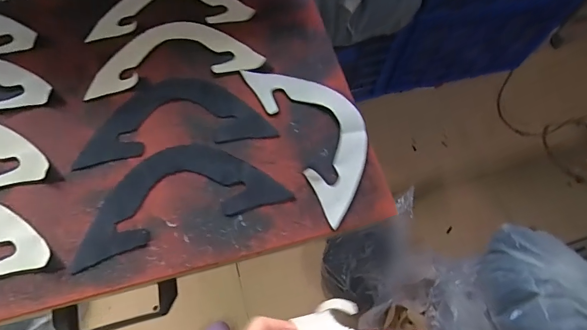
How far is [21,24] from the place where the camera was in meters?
0.56

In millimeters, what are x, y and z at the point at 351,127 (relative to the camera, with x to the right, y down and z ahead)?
(83, -52, 506)

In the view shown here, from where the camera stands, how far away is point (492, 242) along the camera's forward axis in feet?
3.10

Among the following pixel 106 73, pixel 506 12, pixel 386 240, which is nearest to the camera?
pixel 106 73

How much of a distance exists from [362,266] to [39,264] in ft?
2.51

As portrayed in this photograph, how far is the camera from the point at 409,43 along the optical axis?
1250 mm

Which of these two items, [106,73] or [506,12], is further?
[506,12]

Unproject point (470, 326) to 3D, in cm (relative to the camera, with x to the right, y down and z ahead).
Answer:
(46.8, 42.7, 95.0)

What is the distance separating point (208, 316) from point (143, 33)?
2.908 feet

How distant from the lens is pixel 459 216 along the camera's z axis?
128.0 centimetres

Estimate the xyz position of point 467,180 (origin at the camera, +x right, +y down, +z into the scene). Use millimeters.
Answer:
(638, 56, 1313)

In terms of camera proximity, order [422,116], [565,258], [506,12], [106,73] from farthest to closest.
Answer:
[422,116]
[506,12]
[565,258]
[106,73]

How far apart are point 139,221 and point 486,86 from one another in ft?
4.26

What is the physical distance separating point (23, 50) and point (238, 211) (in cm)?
41.9

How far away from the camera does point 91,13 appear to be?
0.57 m

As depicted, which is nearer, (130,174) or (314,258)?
(130,174)

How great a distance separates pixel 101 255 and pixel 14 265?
9.3 cm

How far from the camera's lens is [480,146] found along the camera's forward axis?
4.091 feet

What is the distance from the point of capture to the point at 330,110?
51.6cm

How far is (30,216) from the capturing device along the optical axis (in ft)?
1.45

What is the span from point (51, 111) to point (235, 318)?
2.720 ft

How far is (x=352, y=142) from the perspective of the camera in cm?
49.8
